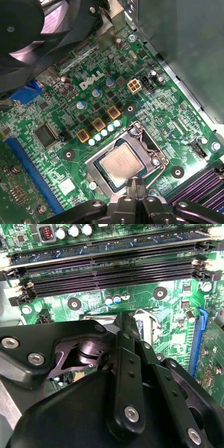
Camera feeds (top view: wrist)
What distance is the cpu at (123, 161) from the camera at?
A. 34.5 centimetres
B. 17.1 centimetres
B.
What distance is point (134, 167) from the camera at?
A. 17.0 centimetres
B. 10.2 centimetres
A.
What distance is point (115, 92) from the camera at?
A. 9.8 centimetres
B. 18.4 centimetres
B.
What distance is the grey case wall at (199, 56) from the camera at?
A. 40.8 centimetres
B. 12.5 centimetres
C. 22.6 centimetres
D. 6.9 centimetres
B.
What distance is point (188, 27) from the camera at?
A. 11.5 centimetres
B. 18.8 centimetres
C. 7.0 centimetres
A.
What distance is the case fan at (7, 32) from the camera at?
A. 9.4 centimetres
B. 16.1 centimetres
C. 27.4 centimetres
A.
